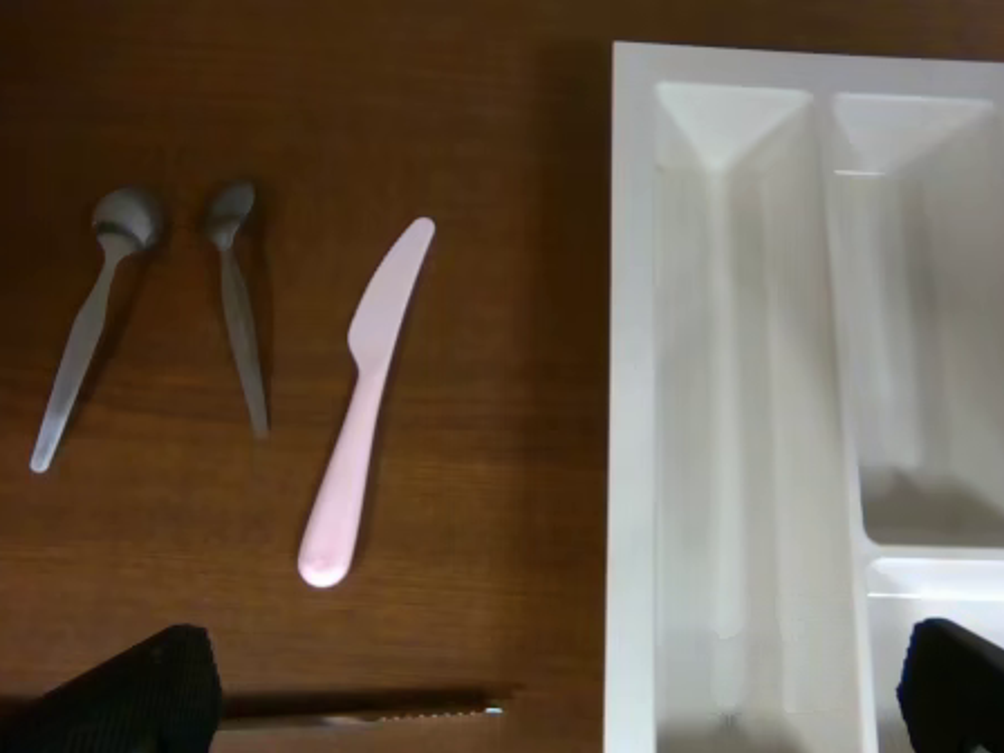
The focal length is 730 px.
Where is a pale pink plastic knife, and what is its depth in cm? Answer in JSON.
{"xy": [330, 534], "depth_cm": 30.4}
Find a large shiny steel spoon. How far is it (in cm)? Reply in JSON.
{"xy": [126, 211], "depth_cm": 33.6}
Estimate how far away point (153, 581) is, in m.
0.300
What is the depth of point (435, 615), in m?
0.301
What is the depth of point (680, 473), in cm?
32.0
